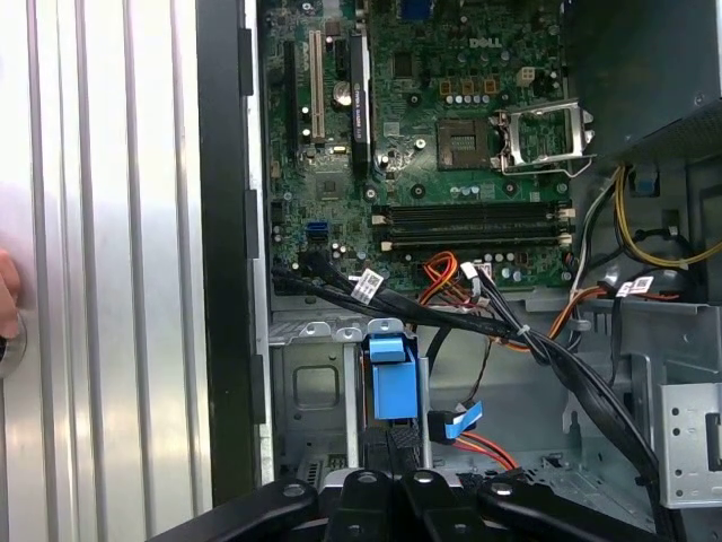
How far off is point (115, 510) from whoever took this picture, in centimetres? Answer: 36.9 centimetres.
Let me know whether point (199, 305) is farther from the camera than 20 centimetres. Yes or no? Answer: Yes.
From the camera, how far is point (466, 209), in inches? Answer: 14.0 inches.
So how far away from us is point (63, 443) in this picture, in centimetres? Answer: 36.9 centimetres.
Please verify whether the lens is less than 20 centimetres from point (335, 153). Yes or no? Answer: No.
